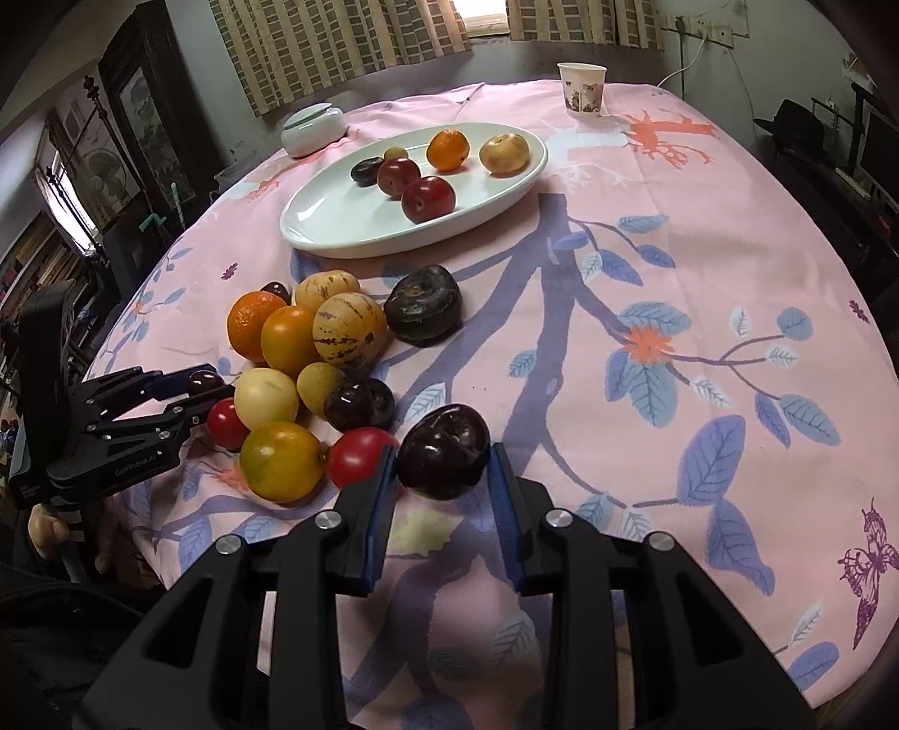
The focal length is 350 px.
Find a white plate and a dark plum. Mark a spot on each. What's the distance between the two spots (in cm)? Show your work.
White plate: pixel (338, 219), depth ≈ 30.2 cm
Dark plum: pixel (444, 455), depth ≈ 10.7 cm
Gap across the image ≈ 20.0 cm
Depth gap = 30.2 - 10.7 = 19.5 cm
Total distance = sqrt(gap across the image^2 + depth gap^2) = sqrt(20.0^2 + 19.5^2) = 27.9 cm
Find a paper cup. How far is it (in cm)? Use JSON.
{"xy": [582, 97], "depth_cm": 34.9}
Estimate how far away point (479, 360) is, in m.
0.177
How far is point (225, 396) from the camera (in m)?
0.186
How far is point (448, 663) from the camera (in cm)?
8.0
